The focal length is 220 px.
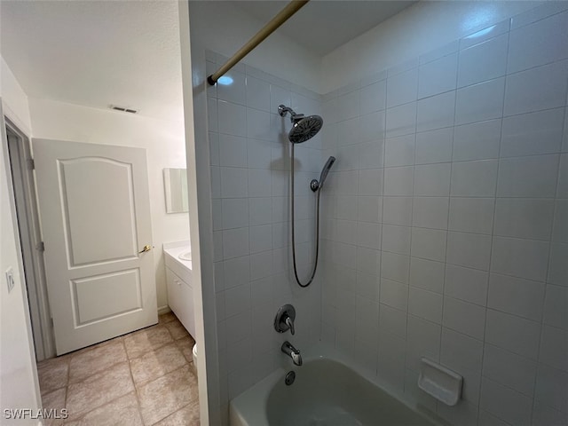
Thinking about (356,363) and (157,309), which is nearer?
(356,363)

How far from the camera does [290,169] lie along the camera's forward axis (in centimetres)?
134

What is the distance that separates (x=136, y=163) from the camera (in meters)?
2.27

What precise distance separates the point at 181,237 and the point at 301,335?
1985 millimetres

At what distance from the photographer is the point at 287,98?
129 cm

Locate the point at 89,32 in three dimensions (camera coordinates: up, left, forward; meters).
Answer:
(1.00, 1.08, 1.22)

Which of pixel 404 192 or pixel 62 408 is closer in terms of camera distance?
pixel 404 192

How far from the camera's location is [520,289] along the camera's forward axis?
874 mm

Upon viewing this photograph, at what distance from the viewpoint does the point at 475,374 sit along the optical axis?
994 mm

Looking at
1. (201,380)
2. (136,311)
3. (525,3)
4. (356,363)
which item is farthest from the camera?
(136,311)

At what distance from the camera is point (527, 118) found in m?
0.83

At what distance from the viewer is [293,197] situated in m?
1.36

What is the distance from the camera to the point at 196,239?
1022 millimetres

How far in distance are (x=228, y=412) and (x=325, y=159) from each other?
1.59 metres

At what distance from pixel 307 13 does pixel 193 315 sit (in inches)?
93.9

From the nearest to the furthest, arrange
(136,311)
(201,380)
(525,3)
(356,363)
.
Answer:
(525,3) < (201,380) < (356,363) < (136,311)

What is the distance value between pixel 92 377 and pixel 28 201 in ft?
5.07

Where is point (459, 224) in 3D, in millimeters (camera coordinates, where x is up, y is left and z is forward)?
(-50, -797, 1001)

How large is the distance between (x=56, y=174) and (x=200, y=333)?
2019 millimetres

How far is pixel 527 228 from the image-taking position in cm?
85

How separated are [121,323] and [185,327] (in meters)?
0.63

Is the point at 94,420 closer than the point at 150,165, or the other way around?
the point at 94,420

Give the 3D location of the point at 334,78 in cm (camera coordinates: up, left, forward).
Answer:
(87, -33, 143)
